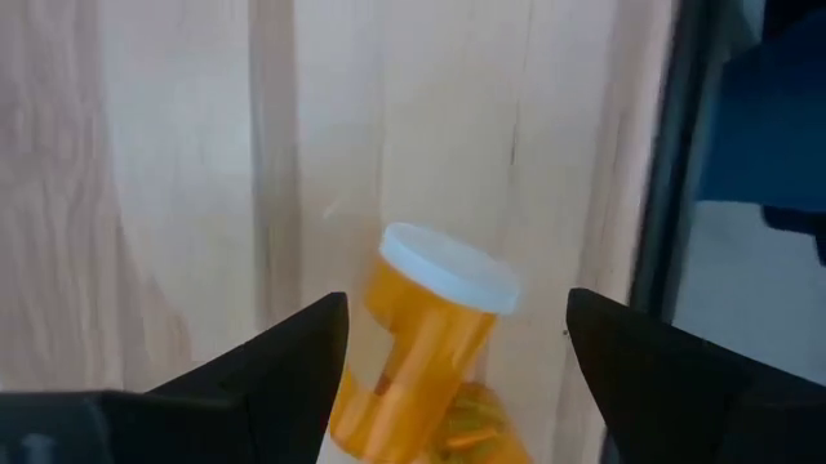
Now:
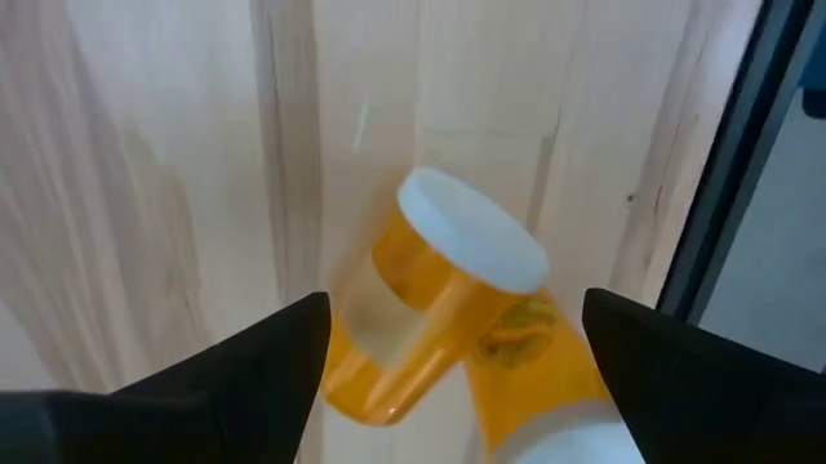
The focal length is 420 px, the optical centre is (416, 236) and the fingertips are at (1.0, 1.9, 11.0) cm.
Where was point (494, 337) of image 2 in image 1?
[447, 444]
